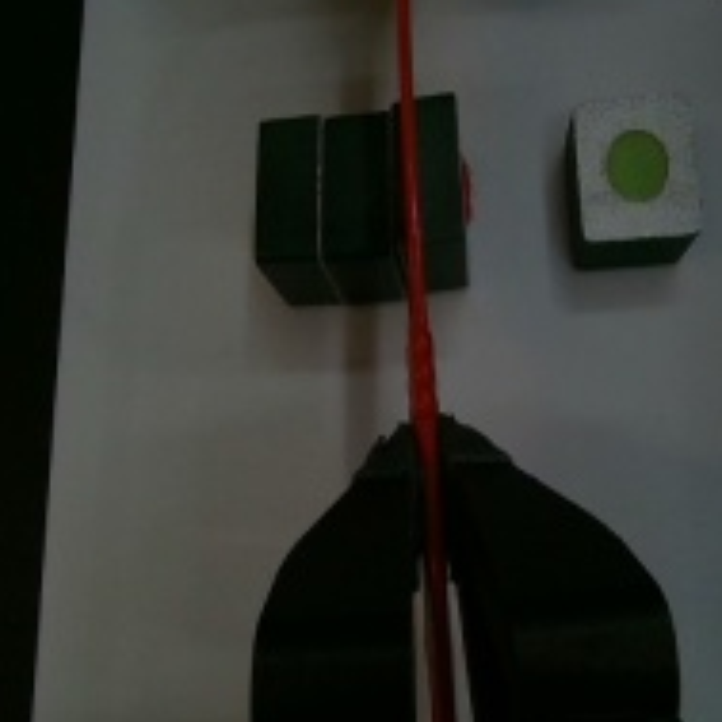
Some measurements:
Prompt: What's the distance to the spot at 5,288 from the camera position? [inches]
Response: 8.6 inches, roughly.

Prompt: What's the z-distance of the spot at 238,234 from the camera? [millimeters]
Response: The spot at 238,234 sits about 206 millimeters away.

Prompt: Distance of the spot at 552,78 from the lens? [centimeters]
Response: Around 19.4 centimeters.

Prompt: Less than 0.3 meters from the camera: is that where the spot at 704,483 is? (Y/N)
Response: Y

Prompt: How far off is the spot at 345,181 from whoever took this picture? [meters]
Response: Depth: 0.164 meters.

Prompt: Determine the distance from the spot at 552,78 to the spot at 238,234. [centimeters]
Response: I get 11.1 centimeters.

